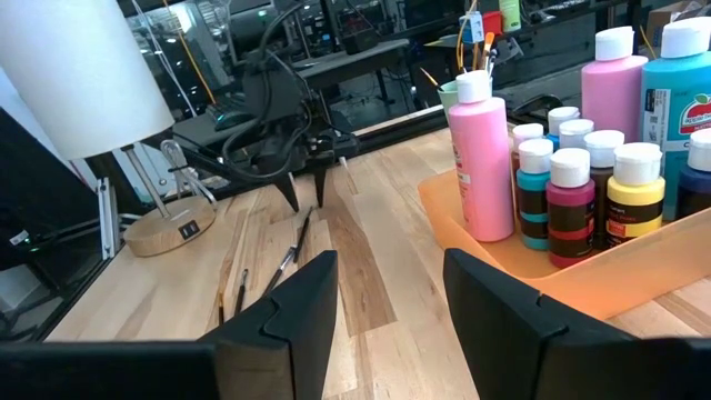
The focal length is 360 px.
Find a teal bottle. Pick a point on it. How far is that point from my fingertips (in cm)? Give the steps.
Where the fingertips would meet: at (397, 261), depth ≈ 10.9 cm
Teal bottle: at (534, 149), depth ≈ 29.9 cm
Forward = object depth − fingertip depth = 29.9 − 10.9 = 19.0 cm
Right of the fingertips ≈ 13.3 cm
Down from the fingertips ≈ -6.1 cm
Total distance = √(forward² + right² + down²) = √(19.0² + 13.3² + (-6.1)²) = 24.0 cm
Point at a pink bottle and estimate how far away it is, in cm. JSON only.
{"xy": [478, 116], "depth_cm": 30.5}
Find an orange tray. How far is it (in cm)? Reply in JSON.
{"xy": [660, 261], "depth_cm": 23.7}
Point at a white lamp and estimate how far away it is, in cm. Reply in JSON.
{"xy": [72, 62], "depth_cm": 44.7}
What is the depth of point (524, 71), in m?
3.670
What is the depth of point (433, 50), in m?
2.784
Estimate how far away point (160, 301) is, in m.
0.434
